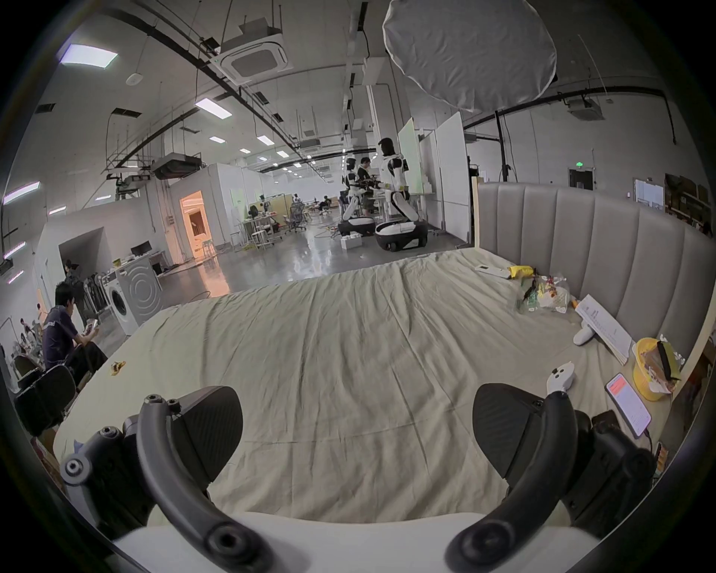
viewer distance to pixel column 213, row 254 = 5.56 m.
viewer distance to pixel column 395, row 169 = 2.38 m.
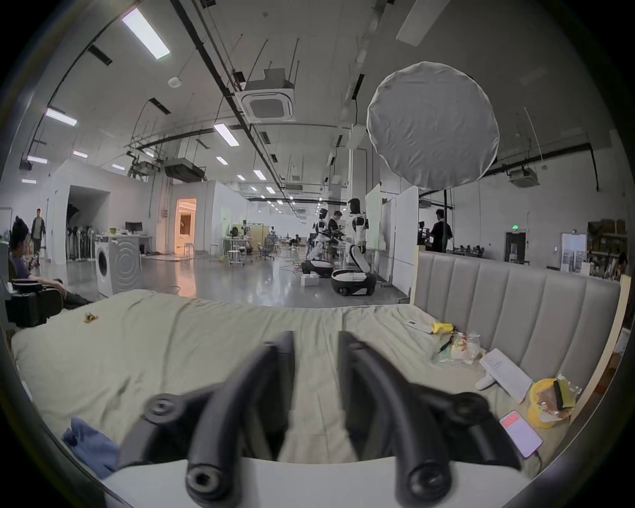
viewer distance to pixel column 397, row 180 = 6.38 m.
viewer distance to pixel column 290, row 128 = 5.76 m.
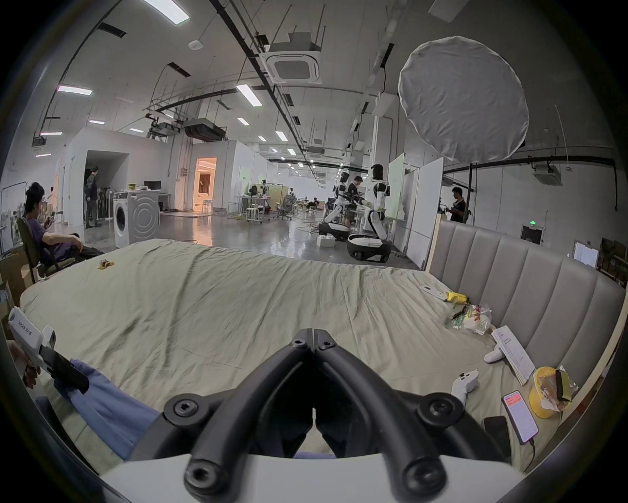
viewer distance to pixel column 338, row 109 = 5.67 m.
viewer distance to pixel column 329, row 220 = 4.17 m.
